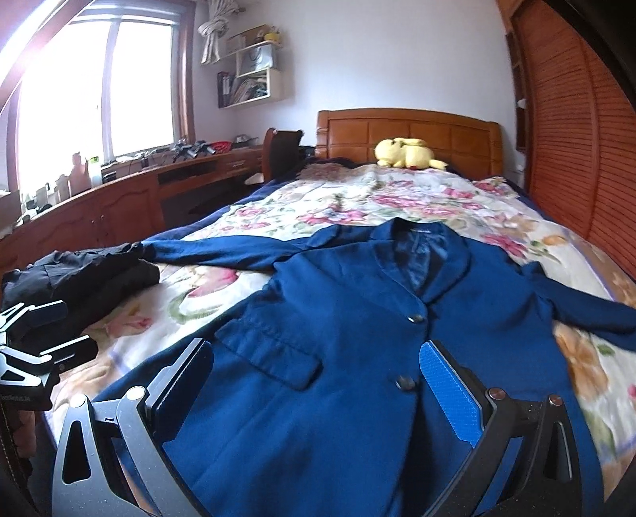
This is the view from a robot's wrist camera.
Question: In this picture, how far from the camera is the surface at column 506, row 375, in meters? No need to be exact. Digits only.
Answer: 0.18

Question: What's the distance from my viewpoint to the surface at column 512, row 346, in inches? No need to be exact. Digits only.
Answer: 8

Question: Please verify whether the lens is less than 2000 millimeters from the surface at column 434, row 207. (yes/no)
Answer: Yes.

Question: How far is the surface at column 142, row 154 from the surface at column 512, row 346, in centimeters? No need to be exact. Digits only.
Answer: 185

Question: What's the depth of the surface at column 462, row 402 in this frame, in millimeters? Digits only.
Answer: 64

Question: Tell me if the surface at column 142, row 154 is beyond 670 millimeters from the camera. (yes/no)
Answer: Yes.

